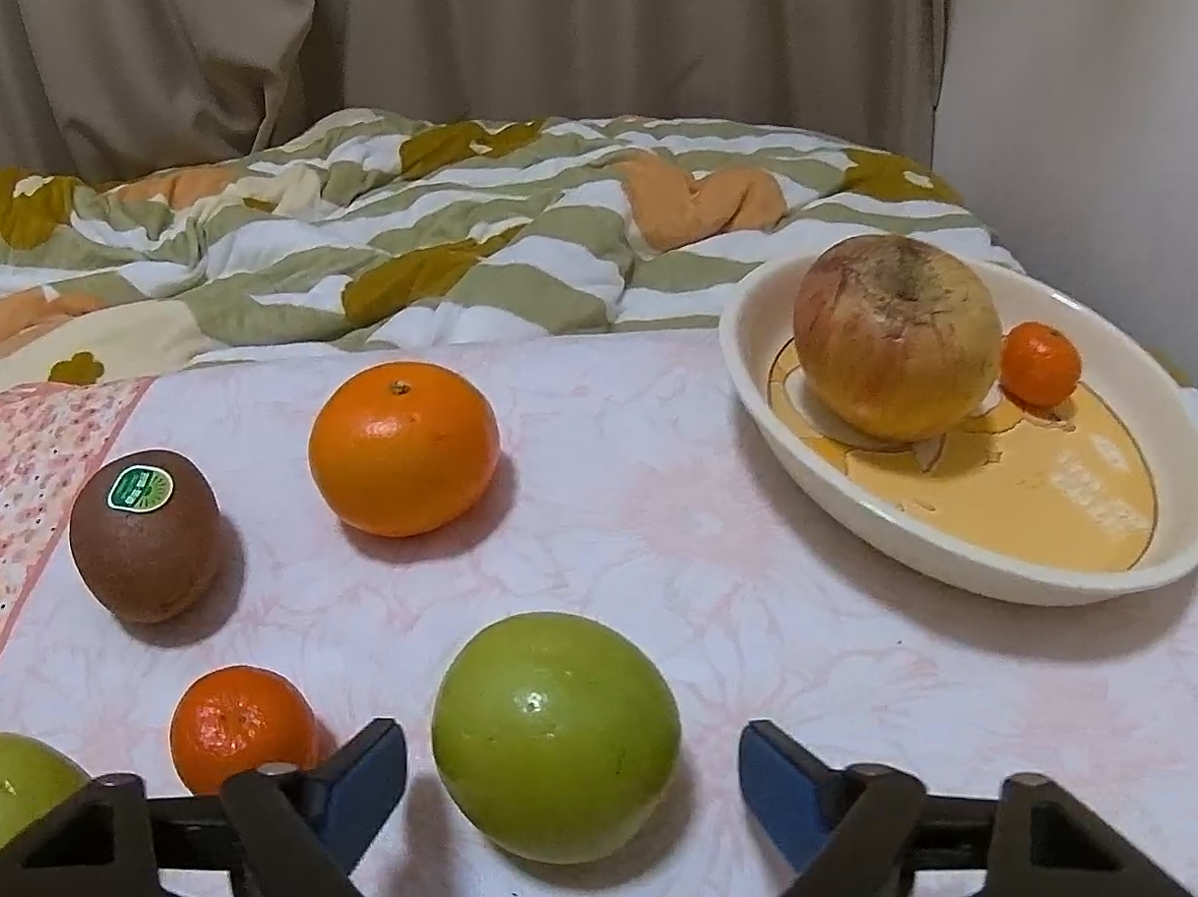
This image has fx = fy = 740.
Q: If the arm carries something sideways from the small mandarin at (1040, 363) to the kiwi, which direction does it move across the picture, left or right?
A. right B. left
A: B
Q: To reach the reddish apple at (898, 333) starting at the green apple at (555, 737), which would be the wrong way to move in the image, right or left?
A. left B. right
A: A
Q: If motion from the green apple at (555, 737)'s position to the kiwi's position continued one more equal step, would it end up to the left or right of the kiwi?
A. right B. left
A: B
Q: If they were exactly equal in size, which would fill more of the frame: the green apple at (555, 737) or the small mandarin at (1040, 363)?
A. the small mandarin B. the green apple
A: B
Q: If the two objects were actually the same size, which would look bigger in the image, the green apple at (555, 737) or the small mandarin at (1040, 363)?
A. the green apple B. the small mandarin
A: A
